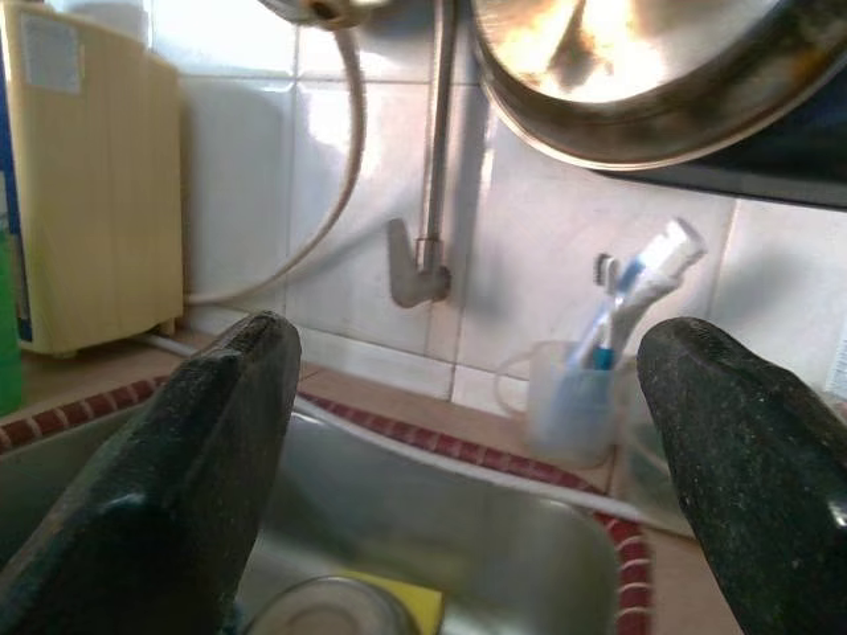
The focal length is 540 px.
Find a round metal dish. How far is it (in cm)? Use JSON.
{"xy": [613, 85], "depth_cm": 31.5}
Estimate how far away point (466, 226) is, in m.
0.44
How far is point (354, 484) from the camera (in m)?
0.42
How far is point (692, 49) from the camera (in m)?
0.29
